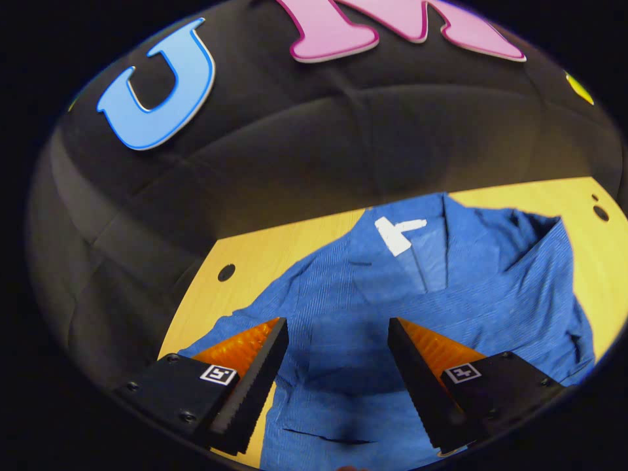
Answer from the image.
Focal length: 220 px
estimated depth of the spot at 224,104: 9 inches
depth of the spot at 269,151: 12 inches
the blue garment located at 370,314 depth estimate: 9 inches
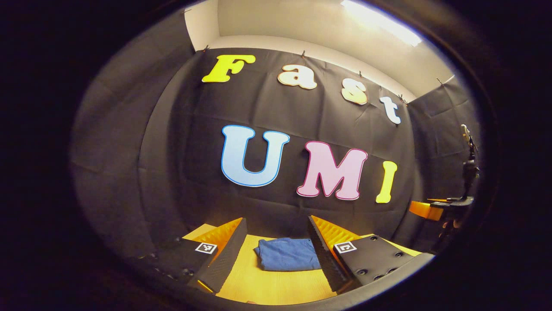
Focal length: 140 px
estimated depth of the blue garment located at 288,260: 15 inches
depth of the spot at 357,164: 23 inches
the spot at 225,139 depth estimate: 22 inches
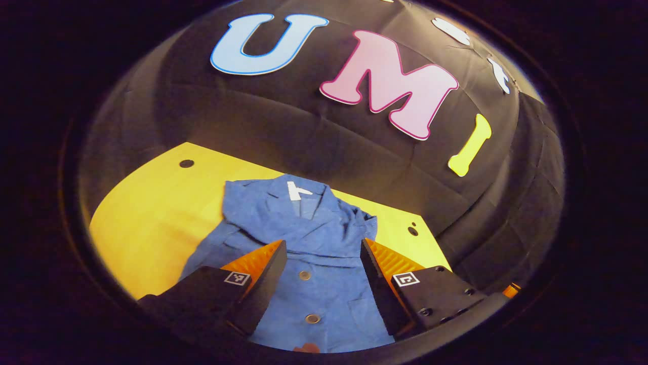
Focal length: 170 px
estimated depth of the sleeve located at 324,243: 13 inches
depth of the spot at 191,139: 19 inches
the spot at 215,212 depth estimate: 13 inches
